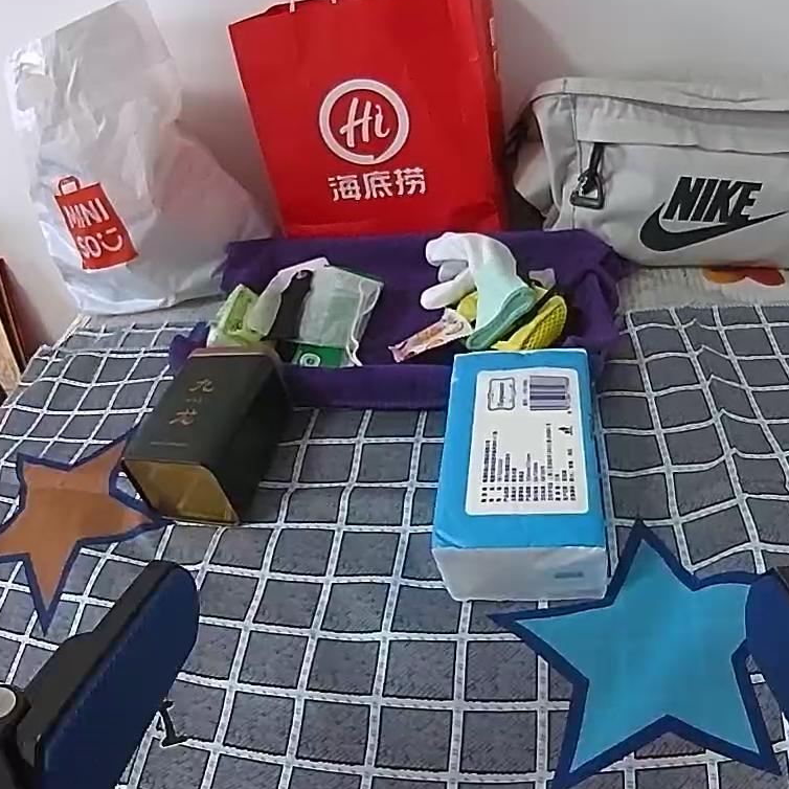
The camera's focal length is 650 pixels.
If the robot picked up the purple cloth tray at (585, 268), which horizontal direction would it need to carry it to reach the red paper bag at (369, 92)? Left
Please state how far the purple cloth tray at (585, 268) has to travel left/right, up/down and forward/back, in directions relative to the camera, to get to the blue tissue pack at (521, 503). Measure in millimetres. Left by 71mm, down by 161mm, back by 211mm
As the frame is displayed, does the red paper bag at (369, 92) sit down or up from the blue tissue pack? Up
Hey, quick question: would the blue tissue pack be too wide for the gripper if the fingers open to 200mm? No
